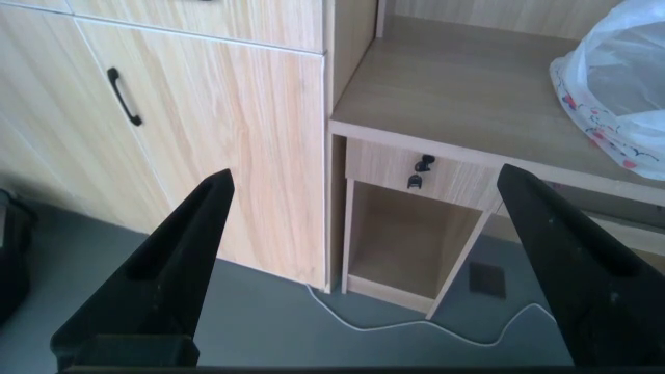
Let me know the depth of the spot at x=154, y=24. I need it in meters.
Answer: 0.547
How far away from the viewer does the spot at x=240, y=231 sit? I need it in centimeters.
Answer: 95.8
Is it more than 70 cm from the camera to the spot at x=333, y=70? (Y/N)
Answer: N
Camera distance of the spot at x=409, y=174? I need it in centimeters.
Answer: 62.8
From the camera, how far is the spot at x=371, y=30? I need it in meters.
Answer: 0.747
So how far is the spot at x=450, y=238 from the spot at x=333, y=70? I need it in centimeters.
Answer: 63.8
